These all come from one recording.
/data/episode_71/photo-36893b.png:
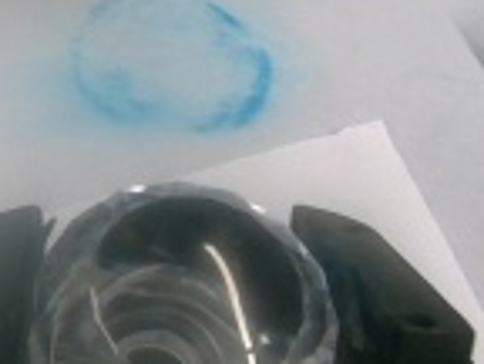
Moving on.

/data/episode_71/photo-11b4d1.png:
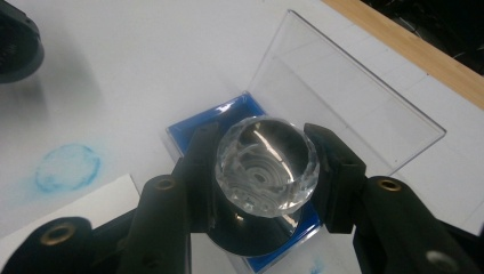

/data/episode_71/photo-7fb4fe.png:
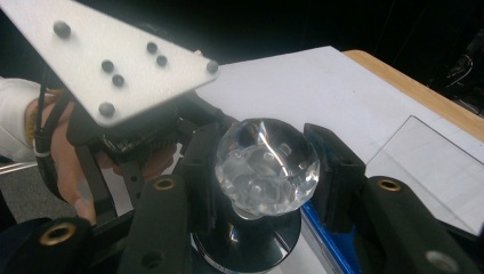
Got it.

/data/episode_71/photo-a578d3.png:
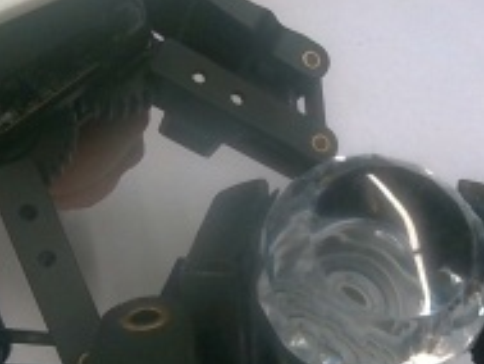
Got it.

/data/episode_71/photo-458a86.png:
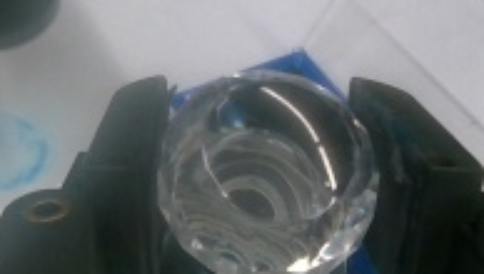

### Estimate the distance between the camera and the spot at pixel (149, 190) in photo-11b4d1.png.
It's roughly 71 mm from the lens.

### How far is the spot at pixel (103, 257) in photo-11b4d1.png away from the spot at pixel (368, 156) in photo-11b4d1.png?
My estimate is 230 mm.

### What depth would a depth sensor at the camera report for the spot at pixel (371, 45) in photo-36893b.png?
The spot at pixel (371, 45) in photo-36893b.png sits about 198 mm away.

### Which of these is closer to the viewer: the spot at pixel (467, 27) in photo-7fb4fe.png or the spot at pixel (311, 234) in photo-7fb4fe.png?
the spot at pixel (311, 234) in photo-7fb4fe.png

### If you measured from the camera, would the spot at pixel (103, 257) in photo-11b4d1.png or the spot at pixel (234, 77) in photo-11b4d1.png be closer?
The spot at pixel (103, 257) in photo-11b4d1.png is in front.

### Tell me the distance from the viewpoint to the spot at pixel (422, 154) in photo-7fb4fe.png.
The depth is 242 mm.

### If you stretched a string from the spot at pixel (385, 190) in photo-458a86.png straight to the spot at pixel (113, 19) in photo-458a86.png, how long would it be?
264 mm

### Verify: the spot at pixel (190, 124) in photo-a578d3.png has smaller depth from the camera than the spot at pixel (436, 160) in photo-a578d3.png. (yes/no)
yes

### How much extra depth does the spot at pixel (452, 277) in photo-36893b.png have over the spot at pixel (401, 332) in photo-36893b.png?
The spot at pixel (452, 277) in photo-36893b.png sits 87 mm further back.

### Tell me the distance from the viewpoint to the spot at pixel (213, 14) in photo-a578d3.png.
Maybe 132 mm.

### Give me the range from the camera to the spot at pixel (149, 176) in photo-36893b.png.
The camera is 163 mm from the spot at pixel (149, 176) in photo-36893b.png.

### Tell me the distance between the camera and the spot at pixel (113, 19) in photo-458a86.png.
Looks like 319 mm.

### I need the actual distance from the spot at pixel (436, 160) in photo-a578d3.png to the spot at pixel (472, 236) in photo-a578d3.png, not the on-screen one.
Around 212 mm.

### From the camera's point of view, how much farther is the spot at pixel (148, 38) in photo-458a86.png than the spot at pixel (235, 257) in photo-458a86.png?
The spot at pixel (148, 38) in photo-458a86.png is 229 mm farther back.

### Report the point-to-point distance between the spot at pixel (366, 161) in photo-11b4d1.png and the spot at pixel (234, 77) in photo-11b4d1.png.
160 mm or so.

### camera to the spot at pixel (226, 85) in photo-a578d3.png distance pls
132 mm.

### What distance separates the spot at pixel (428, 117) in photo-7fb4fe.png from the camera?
387 mm.

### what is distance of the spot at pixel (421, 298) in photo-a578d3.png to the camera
Maybe 73 mm.

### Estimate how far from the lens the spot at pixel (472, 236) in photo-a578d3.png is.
Its depth is about 78 mm.

